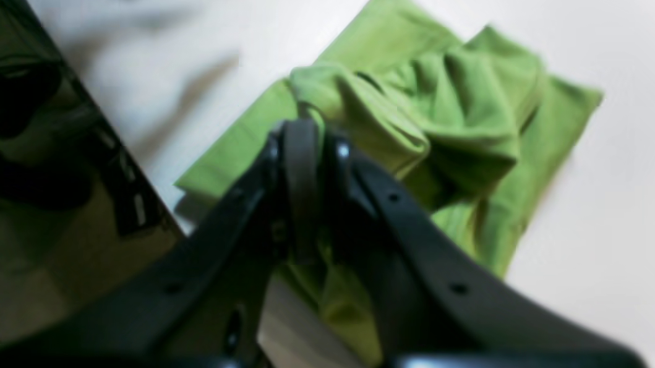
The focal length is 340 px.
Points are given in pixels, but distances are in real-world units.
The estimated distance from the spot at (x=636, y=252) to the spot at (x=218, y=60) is 31.9 cm.
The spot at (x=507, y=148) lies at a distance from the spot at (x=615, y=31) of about 21.2 cm.
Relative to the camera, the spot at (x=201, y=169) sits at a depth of 20.4 cm.
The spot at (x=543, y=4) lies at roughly 28.3 cm from the camera.
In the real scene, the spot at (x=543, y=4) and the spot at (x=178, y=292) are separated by 35.1 cm, point to point.
